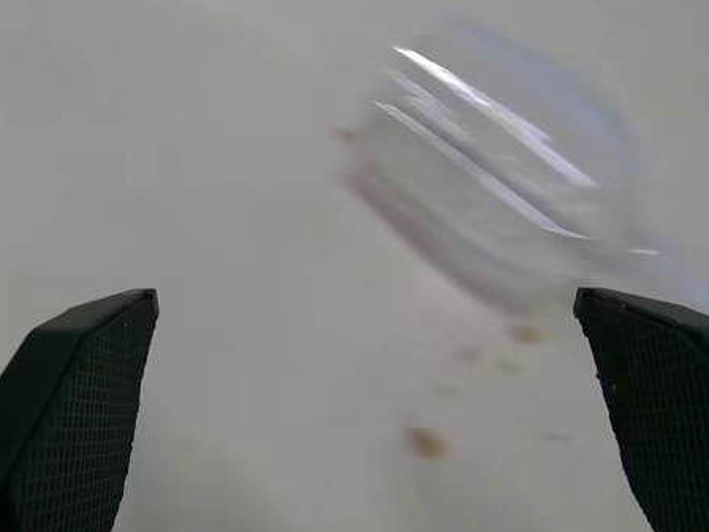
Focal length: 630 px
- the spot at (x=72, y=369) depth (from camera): 67 millimetres
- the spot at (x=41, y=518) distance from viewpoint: 60 millimetres
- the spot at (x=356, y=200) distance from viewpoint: 246 millimetres
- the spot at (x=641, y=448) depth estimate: 89 millimetres
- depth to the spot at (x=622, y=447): 94 millimetres
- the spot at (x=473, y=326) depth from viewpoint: 230 millimetres
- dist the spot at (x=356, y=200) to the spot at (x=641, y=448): 170 millimetres
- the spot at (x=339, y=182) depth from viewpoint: 248 millimetres
